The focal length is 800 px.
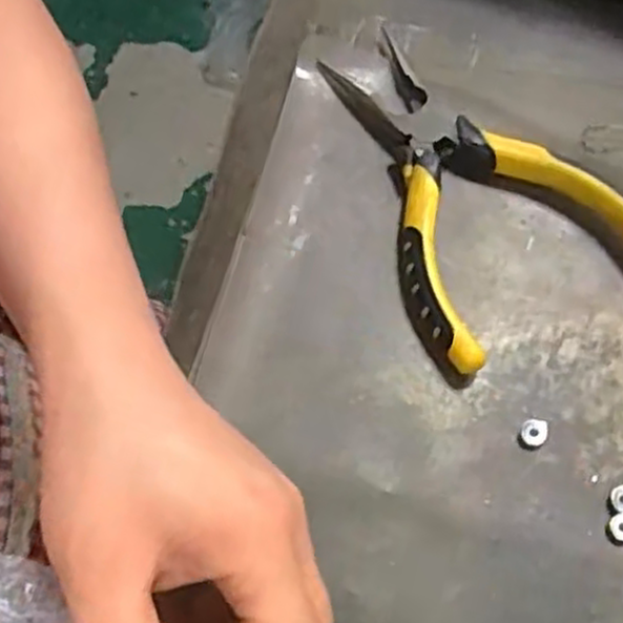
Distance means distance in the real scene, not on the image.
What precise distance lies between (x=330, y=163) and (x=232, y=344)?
0.288ft

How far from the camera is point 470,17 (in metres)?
0.370

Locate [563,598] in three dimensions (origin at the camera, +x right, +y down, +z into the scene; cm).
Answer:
(8.7, 9.9, 27.7)

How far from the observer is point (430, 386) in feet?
0.989

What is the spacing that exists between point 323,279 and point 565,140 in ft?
0.386

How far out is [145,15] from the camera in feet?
4.378

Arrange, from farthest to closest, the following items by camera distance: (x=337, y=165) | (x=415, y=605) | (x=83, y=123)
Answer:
(x=337, y=165)
(x=83, y=123)
(x=415, y=605)

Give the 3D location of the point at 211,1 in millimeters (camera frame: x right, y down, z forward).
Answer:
(-160, -497, 1291)

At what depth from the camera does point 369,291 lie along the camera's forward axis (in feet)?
1.045

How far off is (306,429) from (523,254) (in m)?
0.112

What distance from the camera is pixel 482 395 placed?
301 mm

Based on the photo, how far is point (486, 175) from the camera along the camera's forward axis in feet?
1.099

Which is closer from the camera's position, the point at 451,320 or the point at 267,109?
the point at 451,320

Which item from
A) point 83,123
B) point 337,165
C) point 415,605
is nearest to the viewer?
point 415,605

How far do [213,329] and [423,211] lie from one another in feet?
0.307

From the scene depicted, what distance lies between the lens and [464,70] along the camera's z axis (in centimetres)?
34.8

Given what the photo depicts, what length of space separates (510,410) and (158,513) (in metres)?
0.145

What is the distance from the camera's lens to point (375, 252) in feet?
1.062

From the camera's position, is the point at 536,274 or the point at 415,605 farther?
the point at 536,274

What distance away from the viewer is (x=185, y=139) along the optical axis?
1.254m

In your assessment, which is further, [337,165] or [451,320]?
[337,165]

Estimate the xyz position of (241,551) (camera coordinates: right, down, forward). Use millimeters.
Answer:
(-19, 64, 215)

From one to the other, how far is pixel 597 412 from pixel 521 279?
2.30 inches
